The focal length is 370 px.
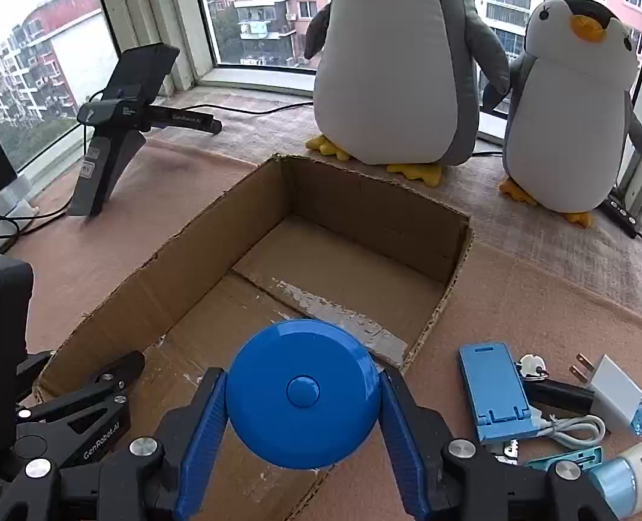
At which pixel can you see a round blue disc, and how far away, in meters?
(303, 405), 0.104 meters

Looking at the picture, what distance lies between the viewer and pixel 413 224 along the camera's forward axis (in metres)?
0.255

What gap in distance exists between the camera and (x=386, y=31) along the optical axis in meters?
0.274

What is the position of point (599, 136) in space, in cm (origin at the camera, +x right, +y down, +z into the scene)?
(24.0, -11.0, 23.8)

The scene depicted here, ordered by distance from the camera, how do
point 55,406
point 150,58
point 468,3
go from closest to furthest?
point 55,406, point 468,3, point 150,58

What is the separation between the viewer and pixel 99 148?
0.343 m

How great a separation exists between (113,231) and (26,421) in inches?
10.09

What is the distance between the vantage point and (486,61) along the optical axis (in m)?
0.275

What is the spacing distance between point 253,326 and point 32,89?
1.727ft

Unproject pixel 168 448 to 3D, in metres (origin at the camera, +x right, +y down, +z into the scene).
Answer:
(-0.035, 0.043, 0.072)

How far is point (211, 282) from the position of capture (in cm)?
27.9

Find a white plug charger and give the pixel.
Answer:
[612, 387]

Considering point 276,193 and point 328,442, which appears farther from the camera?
point 276,193

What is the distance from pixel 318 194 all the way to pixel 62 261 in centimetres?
27.8

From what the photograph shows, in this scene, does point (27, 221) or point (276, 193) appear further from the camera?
point (27, 221)

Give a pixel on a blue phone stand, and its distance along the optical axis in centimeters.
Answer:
(495, 393), 19.8 centimeters

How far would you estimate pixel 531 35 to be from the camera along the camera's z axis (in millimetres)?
239

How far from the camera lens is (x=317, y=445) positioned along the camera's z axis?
0.326ft

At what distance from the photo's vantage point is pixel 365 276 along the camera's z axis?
27.7 centimetres

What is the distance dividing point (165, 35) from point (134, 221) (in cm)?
36.9
